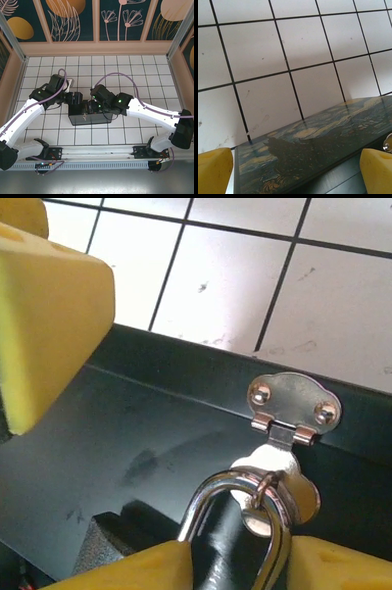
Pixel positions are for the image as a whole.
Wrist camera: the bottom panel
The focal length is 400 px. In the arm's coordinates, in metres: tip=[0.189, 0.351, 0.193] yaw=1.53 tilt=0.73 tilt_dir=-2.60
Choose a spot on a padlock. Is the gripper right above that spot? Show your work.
Padlock: pixel (241, 504)
Going straight down, the gripper lands at: (255, 552)
Offset right in the image: about -0.002 m
Offset up in the image: about 0.012 m
Image right, in the arm's axes = (cos(yaw), sin(yaw)) = (cos(1.53), sin(1.53)) = (0.041, 0.999)
Image up, in the arm's axes = (-sin(yaw), cos(yaw)) = (-0.999, 0.041)
Move = offset right * image right + offset up * image up = -0.002 * (0.041, 0.999) + 0.012 * (-0.999, 0.041) = (-0.012, -0.002) m
New position = tip + move = (0.189, 0.351) + (-0.012, -0.002) = (0.177, 0.349) m
Distance to move = sqrt((-0.012)^2 + (-0.002)^2) = 0.012 m
Lined up (within 0.02 m)? 0.012 < 0.02, so yes
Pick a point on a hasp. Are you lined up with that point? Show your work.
Hasp: pixel (294, 407)
Going straight down, the gripper lands at: (255, 552)
Offset right in the image: about 0.014 m
Offset up in the image: about 0.035 m
Image right, in the arm's axes = (cos(yaw), sin(yaw)) = (cos(1.53), sin(1.53)) = (0.041, 0.999)
Image up, in the arm's axes = (-sin(yaw), cos(yaw)) = (-0.999, 0.041)
Move = offset right * image right + offset up * image up = 0.014 * (0.041, 0.999) + 0.035 * (-0.999, 0.041) = (-0.034, 0.015) m
New position = tip + move = (0.189, 0.351) + (-0.034, 0.015) = (0.155, 0.366) m
Distance to move = sqrt((-0.034)^2 + 0.015^2) = 0.037 m
Lined up (within 0.02 m)? 0.037 >= 0.02, so no
